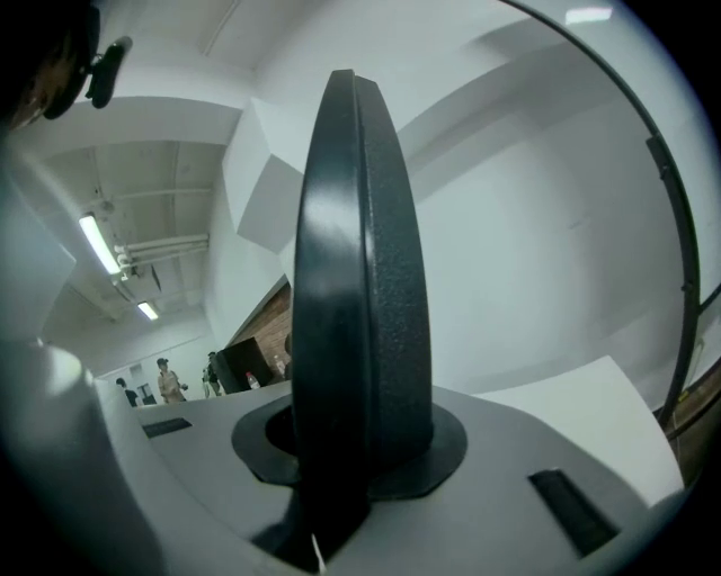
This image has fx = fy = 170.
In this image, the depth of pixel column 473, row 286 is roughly 0.44 meters.
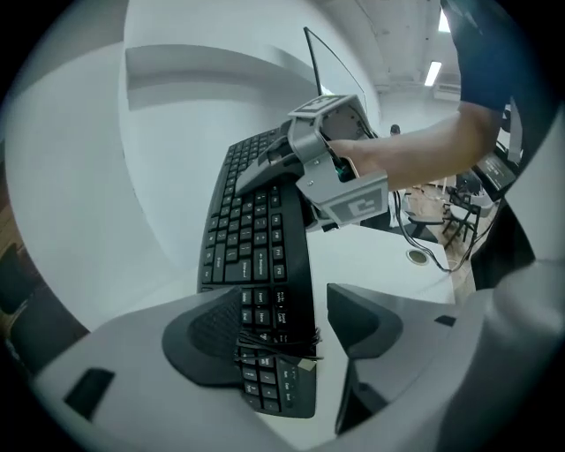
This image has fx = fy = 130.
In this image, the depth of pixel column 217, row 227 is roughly 0.17 meters.
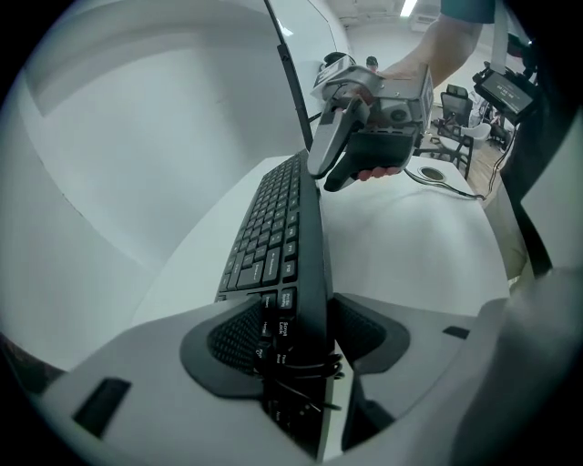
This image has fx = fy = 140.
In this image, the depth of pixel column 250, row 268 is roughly 0.13 meters.
